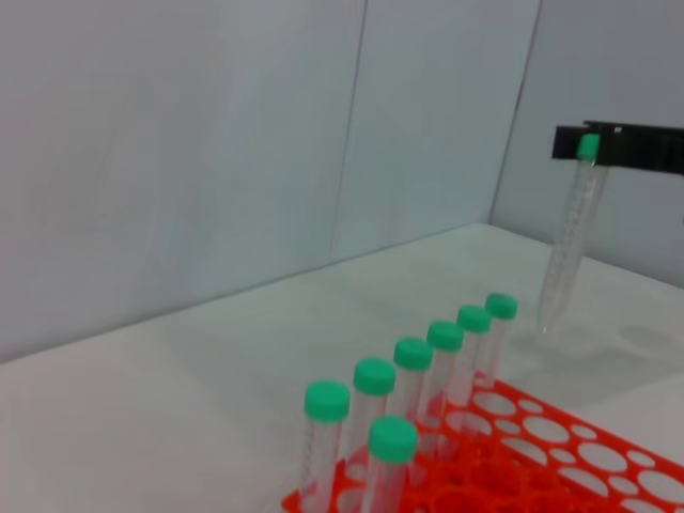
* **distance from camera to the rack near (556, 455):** 15.9 in.
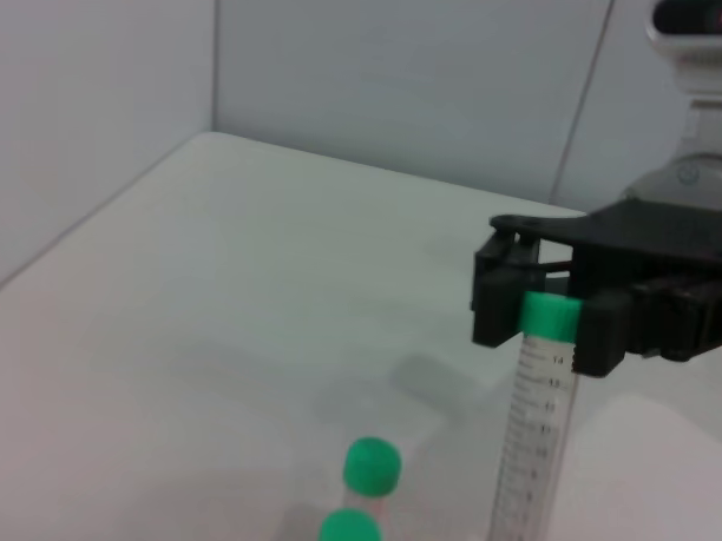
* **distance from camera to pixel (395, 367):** 19.4 in.
